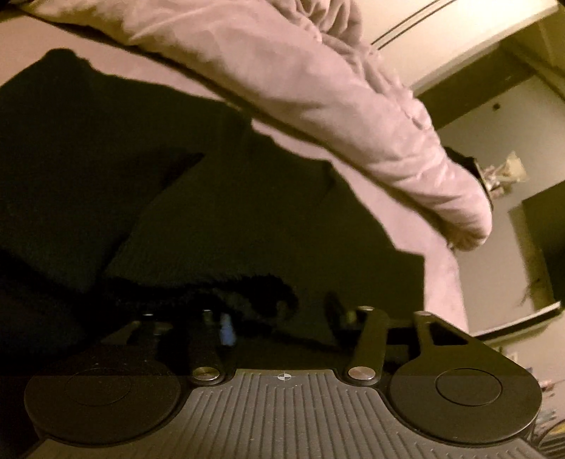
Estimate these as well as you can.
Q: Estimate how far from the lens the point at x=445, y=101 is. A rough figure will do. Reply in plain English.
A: The point at x=445, y=101 is at a depth of 2.68 metres.
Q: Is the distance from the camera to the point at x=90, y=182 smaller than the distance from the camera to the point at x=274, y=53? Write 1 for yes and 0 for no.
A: 1
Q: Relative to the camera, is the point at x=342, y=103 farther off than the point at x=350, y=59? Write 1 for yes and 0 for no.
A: 0
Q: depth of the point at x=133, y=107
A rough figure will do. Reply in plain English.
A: The distance from the camera to the point at x=133, y=107 is 0.21 metres.
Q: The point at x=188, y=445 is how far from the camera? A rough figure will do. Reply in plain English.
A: The point at x=188, y=445 sits 0.04 metres from the camera.
